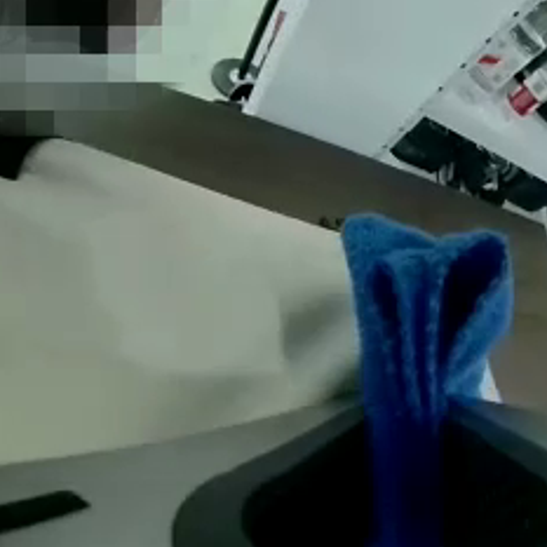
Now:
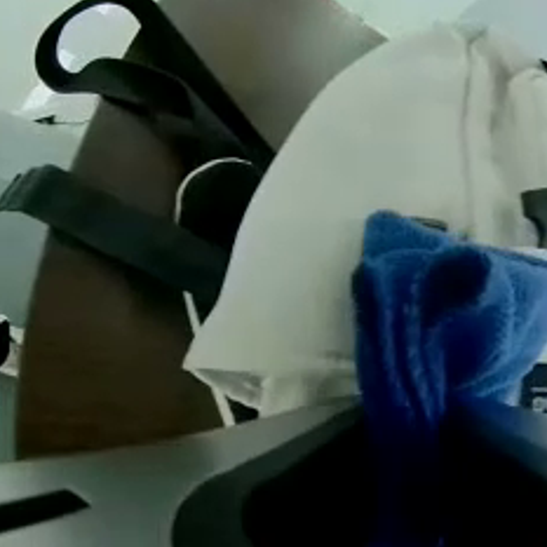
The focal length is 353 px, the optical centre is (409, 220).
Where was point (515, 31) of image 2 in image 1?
[382, 22]
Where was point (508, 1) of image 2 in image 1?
out of view
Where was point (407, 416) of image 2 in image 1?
on the gripper
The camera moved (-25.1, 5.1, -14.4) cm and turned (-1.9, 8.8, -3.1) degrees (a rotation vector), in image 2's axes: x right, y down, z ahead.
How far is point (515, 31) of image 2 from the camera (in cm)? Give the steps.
Same point in image 1: (382, 22)
Lens distortion: too large to triangulate
Depth by eye ≈ 52.3 cm
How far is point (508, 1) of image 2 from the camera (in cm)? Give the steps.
Same point in image 1: out of view, so can't triangulate
Depth by eye ≈ 47.1 cm
